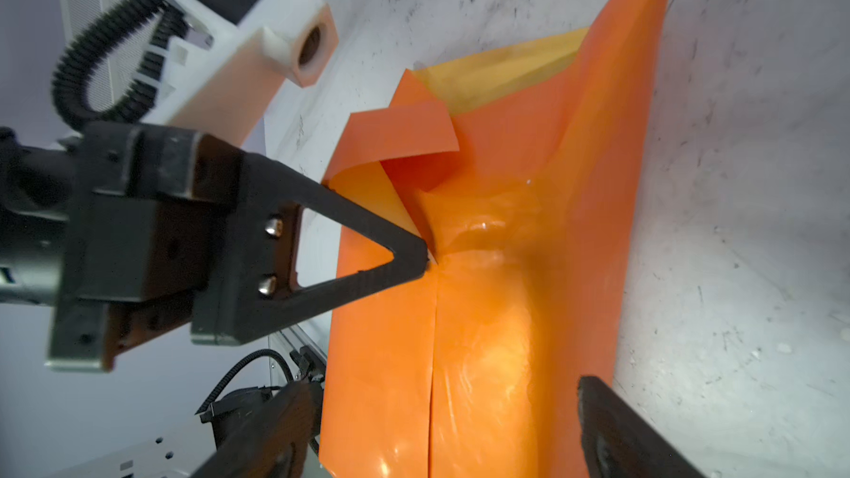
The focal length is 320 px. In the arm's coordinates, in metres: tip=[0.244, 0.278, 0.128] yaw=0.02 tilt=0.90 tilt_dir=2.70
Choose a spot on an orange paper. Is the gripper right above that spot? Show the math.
Orange paper: pixel (462, 354)
Going straight down, the gripper lands at: (522, 348)
Error right in the picture ≈ -0.025 m
Error up in the picture ≈ -0.009 m
Picture right, in the arm's axes = (cos(yaw), sin(yaw)) = (cos(0.02), sin(0.02)) = (1.000, 0.020)
Picture up, in the arm's axes = (-sin(yaw), cos(yaw)) = (-0.020, 1.000)
Move = error right * picture right + error up * picture up = -0.025 * (1.000, 0.020) + (-0.009) * (-0.020, 1.000) = (-0.025, -0.009) m
Goal = tip + move = (0.244, 0.278) + (-0.025, -0.009) = (0.219, 0.269) m
Length of the move = sqrt((-0.025)^2 + (-0.009)^2) = 0.027 m
Lined up (within 0.02 m)? 0.027 >= 0.02, so no
